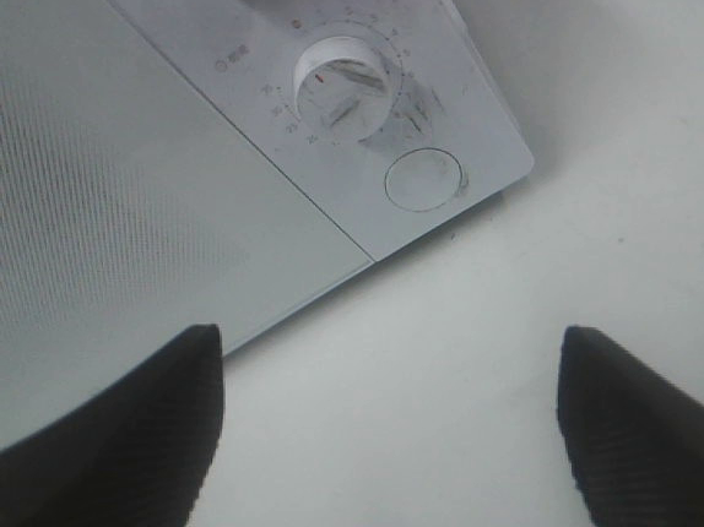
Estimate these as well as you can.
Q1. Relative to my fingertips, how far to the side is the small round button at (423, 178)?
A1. Roughly 1.8 cm right.

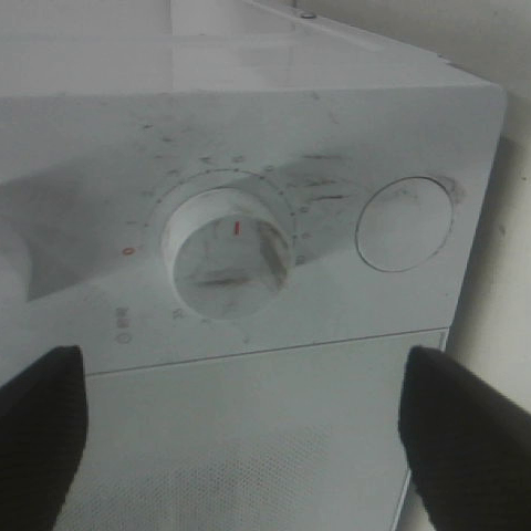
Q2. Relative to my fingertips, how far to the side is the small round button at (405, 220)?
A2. Roughly 5.6 cm right.

